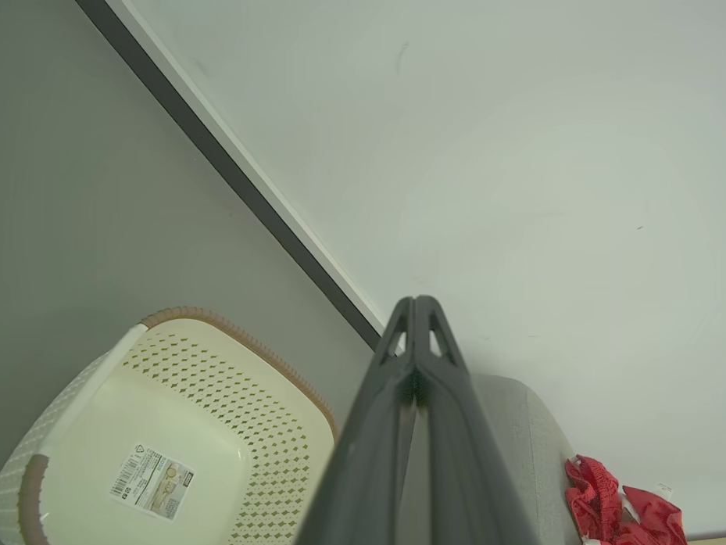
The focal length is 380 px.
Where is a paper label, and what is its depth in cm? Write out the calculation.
Pixel: (154, 479)
Opposite edges: (120, 468), (183, 498)
Apparent span = sqrt((183 - 120)^2 + (498 - 468)^2) = 70 px
Physical span: about 8.0 cm
Distance from the camera = focal length * physical span / apparent span = 380 * 8.0 / 70 = 43.4 cm
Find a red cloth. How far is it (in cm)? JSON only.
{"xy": [647, 540], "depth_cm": 53.9}
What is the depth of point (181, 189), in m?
0.57
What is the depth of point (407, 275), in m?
0.72
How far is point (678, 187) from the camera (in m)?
0.54
